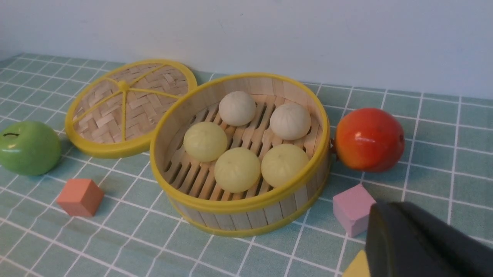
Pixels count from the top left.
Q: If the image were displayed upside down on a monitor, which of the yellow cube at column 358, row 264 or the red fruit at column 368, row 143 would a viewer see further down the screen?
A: the red fruit
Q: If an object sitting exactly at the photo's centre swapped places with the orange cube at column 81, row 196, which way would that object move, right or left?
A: left
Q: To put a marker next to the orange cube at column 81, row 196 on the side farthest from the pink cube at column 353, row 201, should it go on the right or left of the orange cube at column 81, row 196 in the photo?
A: left
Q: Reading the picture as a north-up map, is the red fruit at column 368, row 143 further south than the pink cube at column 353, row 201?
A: no
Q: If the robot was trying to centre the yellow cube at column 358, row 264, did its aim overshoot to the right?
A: no
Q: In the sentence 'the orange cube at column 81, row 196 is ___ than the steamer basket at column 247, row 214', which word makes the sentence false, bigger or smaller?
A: bigger
